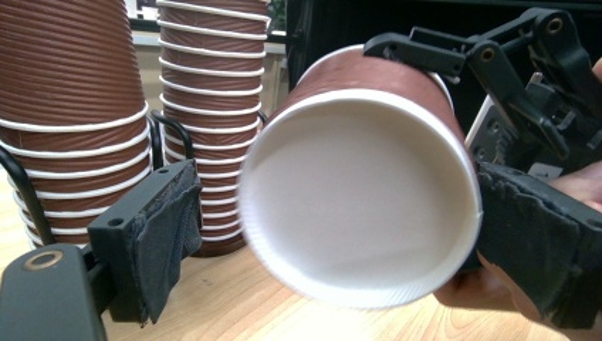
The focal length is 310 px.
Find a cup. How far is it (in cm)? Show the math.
Pixel: (359, 198)
Edge pixels: (257, 140), (477, 228)
Span in the image = √((477 − 257)² + (228 − 140)²) = 237 px
True span ≈ 5.3 cm
Distance = focal length × true span ÷ span in the image = 310 × 5.3 ÷ 237 = 6.9 cm
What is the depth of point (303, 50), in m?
1.593
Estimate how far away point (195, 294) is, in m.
0.255
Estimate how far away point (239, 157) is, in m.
0.274
